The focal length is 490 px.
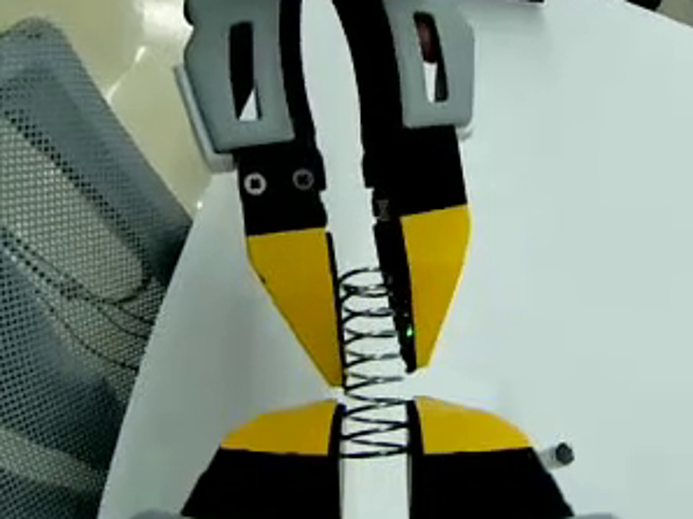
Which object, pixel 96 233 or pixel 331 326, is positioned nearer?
pixel 331 326

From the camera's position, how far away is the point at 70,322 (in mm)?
260

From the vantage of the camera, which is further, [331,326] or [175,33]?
[175,33]

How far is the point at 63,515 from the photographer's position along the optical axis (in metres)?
0.252

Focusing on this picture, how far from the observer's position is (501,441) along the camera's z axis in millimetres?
87

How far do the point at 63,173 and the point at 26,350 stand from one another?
0.104 m

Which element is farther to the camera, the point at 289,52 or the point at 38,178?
the point at 38,178

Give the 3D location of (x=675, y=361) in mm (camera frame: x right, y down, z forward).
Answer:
(230, 84, 289)

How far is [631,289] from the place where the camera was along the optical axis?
0.320 meters

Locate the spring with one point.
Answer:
[370,364]

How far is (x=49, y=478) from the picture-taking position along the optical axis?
245 mm

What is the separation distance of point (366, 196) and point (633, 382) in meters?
0.227

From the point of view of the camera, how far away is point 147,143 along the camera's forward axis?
1.373 m

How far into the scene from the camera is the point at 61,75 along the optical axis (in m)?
0.207

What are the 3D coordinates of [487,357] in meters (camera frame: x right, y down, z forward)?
(0.083, 0.061, 0.285)

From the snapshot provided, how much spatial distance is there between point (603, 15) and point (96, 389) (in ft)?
2.344

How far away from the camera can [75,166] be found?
0.238 m
